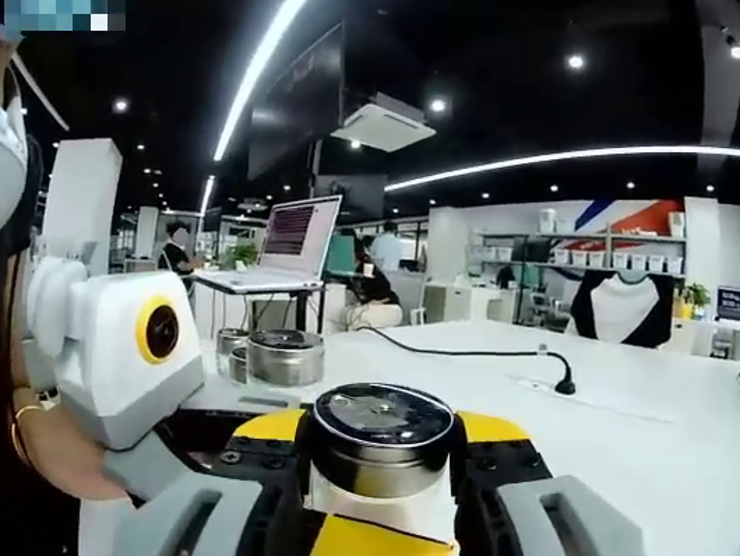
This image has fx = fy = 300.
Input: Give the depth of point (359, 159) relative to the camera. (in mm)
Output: 4606
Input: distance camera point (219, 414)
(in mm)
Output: 122
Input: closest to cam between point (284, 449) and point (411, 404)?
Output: point (284, 449)
